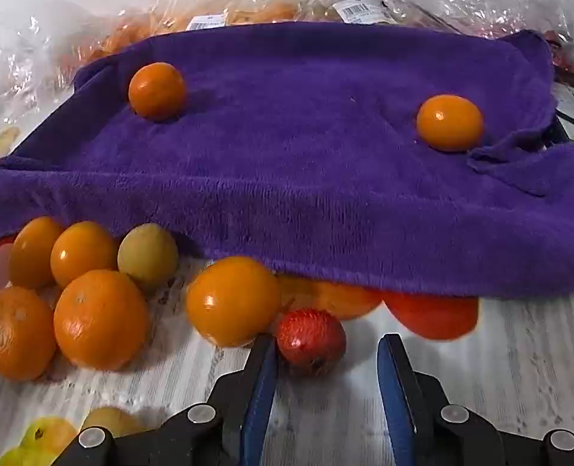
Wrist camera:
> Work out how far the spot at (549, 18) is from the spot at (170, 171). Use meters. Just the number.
0.320
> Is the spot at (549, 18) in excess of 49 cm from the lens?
no
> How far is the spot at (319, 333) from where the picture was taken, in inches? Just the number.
4.2
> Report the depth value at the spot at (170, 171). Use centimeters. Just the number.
20.1
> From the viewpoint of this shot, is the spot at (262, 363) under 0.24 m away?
yes
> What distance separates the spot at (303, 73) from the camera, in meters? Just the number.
0.266
